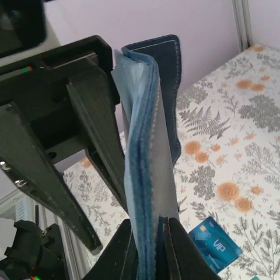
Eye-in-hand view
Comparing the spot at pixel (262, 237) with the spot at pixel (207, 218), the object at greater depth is the spot at pixel (207, 218).
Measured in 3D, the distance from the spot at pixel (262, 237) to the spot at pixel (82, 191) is 43.2 centimeters.
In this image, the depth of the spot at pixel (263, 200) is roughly 44.9 centimeters.
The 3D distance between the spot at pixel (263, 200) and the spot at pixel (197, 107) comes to 31.7 centimeters.
